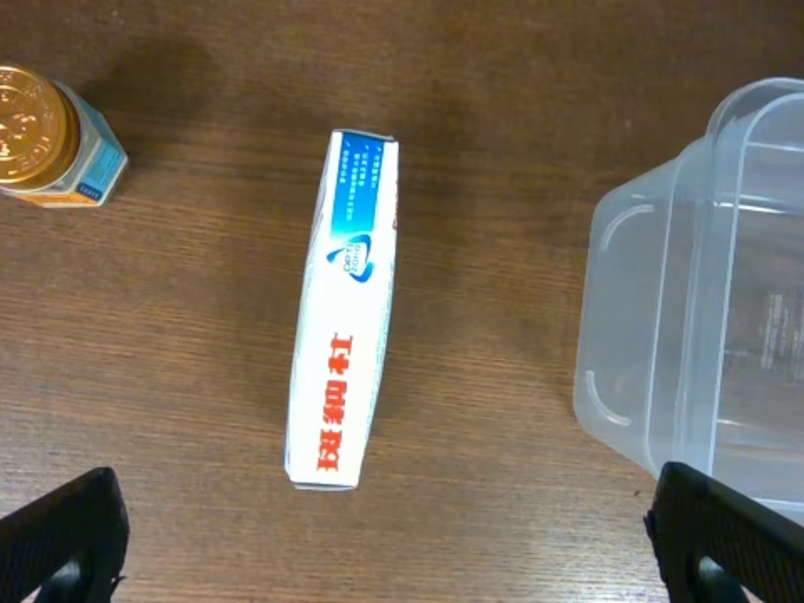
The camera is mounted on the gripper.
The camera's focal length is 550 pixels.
The estimated length of the box is 12.2 centimeters.
The real-world width of the box is close to 3.1 centimeters.
Seen from the camera, the gold-capped jar lies at a depth of 17.3 centimeters.
